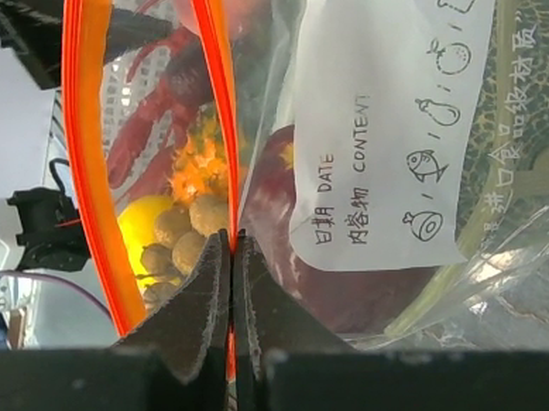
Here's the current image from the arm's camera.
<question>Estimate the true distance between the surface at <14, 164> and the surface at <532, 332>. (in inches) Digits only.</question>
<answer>32.0</answer>
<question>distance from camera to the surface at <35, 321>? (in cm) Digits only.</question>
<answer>101.5</answer>
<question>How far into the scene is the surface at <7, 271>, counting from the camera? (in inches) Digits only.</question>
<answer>23.1</answer>
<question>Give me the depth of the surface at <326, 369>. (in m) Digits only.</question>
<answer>0.034</answer>
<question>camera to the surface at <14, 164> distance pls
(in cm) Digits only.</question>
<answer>88.2</answer>
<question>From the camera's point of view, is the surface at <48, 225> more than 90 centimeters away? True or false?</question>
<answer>False</answer>
